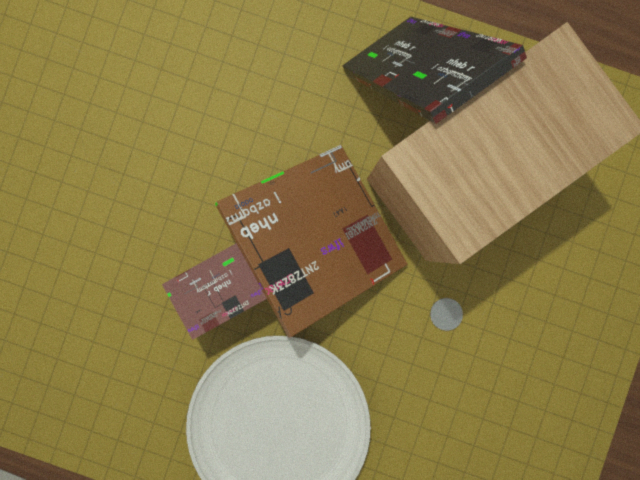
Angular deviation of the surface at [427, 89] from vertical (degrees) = 36
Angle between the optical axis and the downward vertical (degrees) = 1
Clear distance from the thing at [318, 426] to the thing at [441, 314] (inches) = 2.9
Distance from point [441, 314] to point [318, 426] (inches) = 5.1
